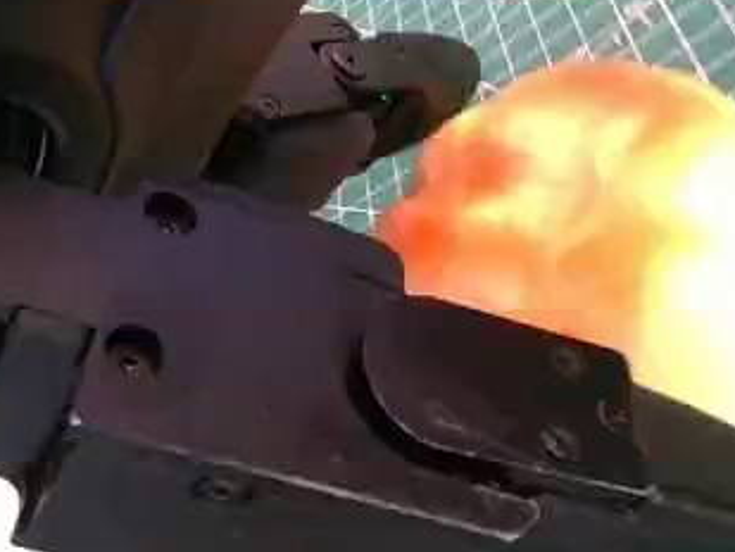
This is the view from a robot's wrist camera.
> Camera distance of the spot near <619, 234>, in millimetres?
125
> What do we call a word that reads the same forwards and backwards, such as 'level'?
A word that reads the same in both directions is called a palindrome.
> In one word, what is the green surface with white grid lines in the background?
Mat
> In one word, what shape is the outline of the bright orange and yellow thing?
Round
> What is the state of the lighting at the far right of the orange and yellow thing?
Overexposed, nearly white
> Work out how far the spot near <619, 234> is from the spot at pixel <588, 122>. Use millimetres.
19
